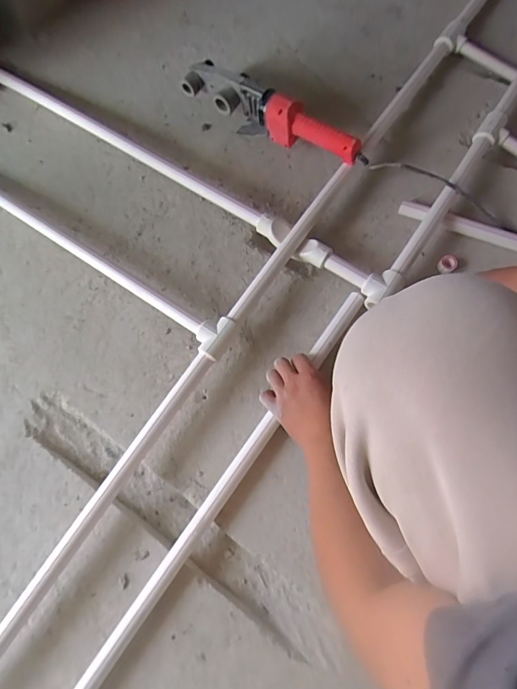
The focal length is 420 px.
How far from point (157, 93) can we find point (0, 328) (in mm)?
514

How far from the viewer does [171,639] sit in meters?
0.57

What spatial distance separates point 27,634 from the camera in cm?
57.7

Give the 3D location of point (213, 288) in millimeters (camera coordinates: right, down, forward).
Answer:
(-75, -95, 711)

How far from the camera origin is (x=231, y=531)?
0.60m

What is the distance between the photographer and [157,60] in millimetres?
850

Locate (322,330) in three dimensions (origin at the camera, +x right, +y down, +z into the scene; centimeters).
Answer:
(10.3, -2.2, 67.7)

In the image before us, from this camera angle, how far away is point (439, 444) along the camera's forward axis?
21.5cm

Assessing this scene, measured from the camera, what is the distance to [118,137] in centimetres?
74.6

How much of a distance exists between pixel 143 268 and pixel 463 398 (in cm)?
60.6

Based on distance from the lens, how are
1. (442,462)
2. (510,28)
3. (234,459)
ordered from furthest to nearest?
(510,28) → (234,459) → (442,462)

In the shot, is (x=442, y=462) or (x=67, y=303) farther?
(x=67, y=303)

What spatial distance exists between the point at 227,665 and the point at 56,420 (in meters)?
0.43

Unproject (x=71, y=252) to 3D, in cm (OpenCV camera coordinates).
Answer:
(-31.3, -15.4, 70.8)

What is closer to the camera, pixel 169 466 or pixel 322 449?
pixel 322 449

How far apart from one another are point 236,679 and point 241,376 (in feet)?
1.33

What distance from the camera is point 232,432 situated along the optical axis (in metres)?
0.64

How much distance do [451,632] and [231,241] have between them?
0.63 meters

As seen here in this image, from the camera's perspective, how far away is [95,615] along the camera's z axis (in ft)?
1.91

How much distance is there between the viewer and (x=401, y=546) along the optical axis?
0.28 m

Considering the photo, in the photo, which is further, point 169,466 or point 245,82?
point 245,82

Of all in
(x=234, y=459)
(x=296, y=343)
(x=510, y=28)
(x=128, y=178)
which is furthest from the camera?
(x=510, y=28)

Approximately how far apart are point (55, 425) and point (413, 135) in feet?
2.62
